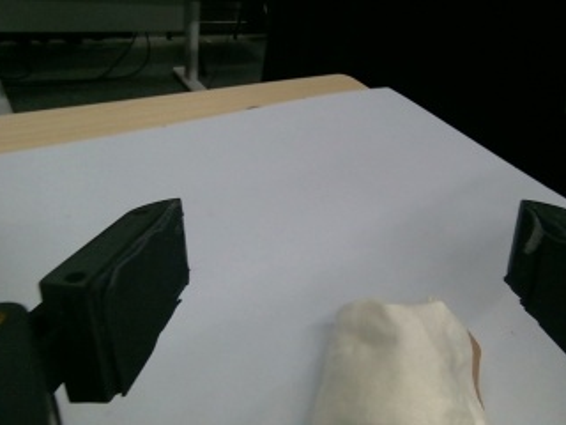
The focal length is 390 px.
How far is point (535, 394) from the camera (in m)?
0.280
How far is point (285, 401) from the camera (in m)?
0.233
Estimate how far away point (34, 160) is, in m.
0.330
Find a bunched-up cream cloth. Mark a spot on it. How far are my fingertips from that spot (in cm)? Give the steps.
Where the fingertips would meet: at (354, 238), depth ~ 11.4 cm
Bunched-up cream cloth: at (398, 376), depth ~ 19.8 cm
Ahead = object depth - fingertip depth = 19.8 - 11.4 = 8.4 cm
Right of the fingertips ~ 3.0 cm
Down from the fingertips ~ 7.7 cm
Total distance = sqrt(ahead**2 + right**2 + down**2) = sqrt(8.4**2 + 3.0**2 + 7.7**2) = 11.8 cm
